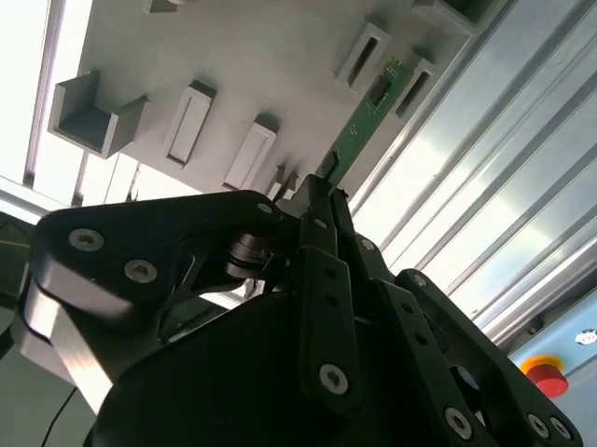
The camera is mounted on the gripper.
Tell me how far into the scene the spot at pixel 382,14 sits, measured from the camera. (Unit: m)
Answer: Approximately 0.22 m.
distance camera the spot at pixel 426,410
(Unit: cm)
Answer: Approximately 7 cm.
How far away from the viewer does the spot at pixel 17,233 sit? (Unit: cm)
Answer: Approximately 132 cm.
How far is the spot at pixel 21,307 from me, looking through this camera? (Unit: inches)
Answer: Approximately 3 in.
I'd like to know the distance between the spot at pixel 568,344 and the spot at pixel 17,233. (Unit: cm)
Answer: Approximately 160 cm.
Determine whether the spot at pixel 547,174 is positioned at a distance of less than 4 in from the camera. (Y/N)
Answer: N.
